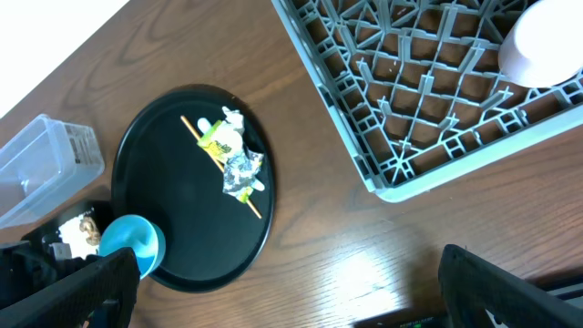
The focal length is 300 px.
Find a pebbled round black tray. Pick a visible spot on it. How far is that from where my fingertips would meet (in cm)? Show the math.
Where the fingertips would meet: at (288, 271), depth ≈ 9.5 cm
Pebbled round black tray: at (167, 181), depth ≈ 56.5 cm
Ahead = object depth − fingertip depth = 56.5 − 9.5 = 47.0 cm
Right of the fingertips ≈ -23.3 cm
Down from the fingertips ≈ 0.2 cm
Distance = √(ahead² + right² + down²) = √(47.0² + (-23.3)² + 0.2²) = 52.5 cm
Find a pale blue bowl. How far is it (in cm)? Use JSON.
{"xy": [132, 232], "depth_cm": 55.3}
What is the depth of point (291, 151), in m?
0.48
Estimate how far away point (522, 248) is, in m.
0.36
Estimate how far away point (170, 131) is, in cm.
56.2
